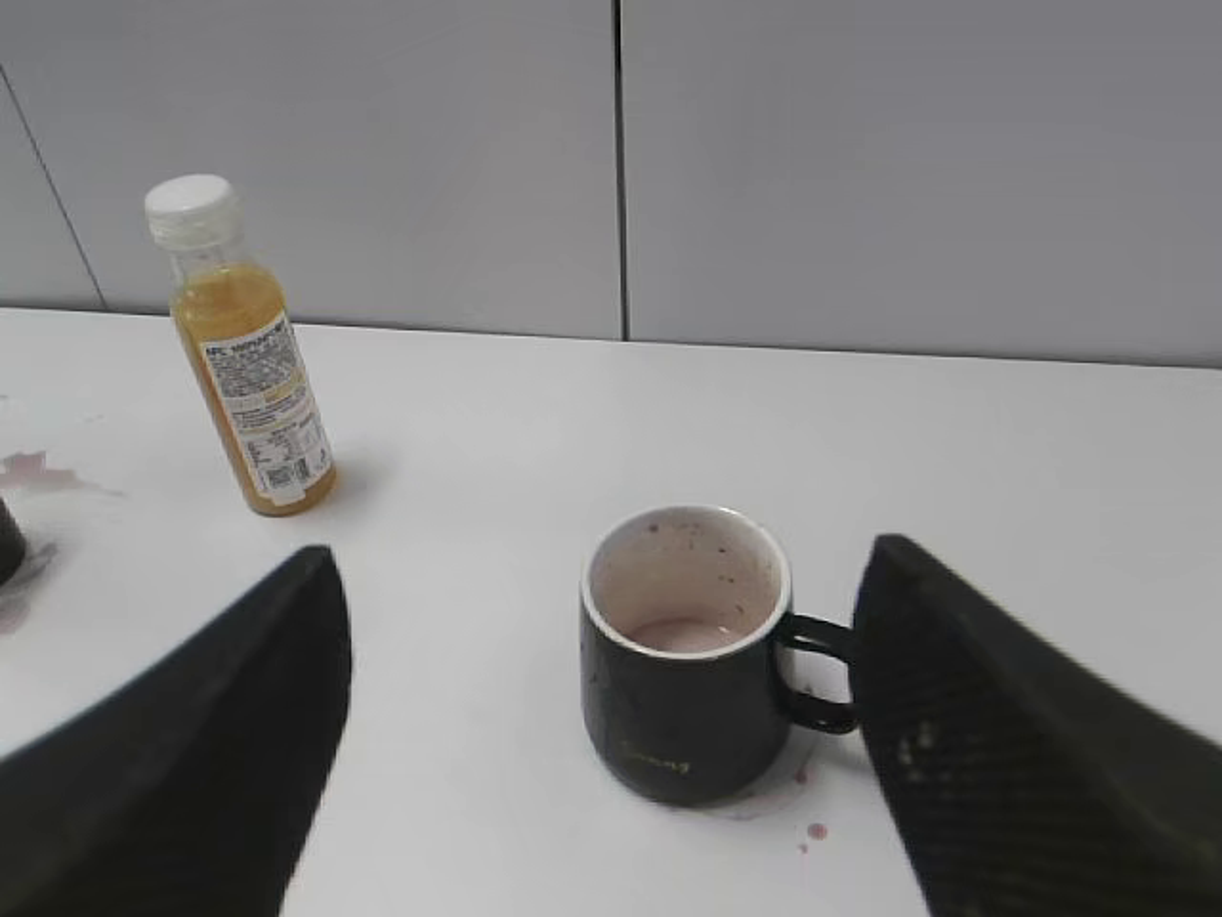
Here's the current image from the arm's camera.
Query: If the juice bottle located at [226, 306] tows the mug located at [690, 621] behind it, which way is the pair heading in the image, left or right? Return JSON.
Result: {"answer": "left"}
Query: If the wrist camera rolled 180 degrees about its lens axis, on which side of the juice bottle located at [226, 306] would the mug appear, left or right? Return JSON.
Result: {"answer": "left"}
